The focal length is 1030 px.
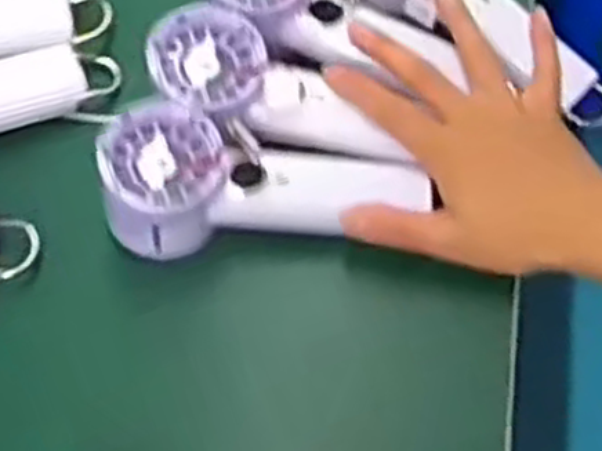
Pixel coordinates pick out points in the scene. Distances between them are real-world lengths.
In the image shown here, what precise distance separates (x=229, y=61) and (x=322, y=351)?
0.17 m

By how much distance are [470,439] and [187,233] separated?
19.4 cm

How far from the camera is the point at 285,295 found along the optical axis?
0.58 meters

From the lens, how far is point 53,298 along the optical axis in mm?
570

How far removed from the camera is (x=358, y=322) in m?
0.58

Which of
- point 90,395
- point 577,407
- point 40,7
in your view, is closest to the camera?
point 90,395

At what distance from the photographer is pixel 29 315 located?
0.57 meters

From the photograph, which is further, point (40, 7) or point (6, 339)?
point (40, 7)

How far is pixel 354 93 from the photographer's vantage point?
57.1 cm

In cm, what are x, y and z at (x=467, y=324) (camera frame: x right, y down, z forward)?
(9.4, 5.6, 57.3)

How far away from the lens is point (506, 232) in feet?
1.77

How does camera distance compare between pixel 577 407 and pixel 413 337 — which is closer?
pixel 413 337

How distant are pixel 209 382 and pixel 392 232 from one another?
0.13m

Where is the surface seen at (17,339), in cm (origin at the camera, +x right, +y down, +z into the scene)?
(-14.8, 6.0, 56.2)

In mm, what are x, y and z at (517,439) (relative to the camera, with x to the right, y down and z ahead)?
(111, 110, 520)

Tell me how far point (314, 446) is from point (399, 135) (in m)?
0.18

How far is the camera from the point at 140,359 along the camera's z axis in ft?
1.86

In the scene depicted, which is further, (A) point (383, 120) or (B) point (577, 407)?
(B) point (577, 407)

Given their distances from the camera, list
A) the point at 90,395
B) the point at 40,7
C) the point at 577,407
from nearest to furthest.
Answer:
the point at 90,395 < the point at 40,7 < the point at 577,407

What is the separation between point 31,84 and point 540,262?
0.30m

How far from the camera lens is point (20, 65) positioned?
60.6 centimetres

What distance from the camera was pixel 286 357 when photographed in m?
0.58

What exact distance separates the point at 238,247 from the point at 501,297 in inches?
5.92
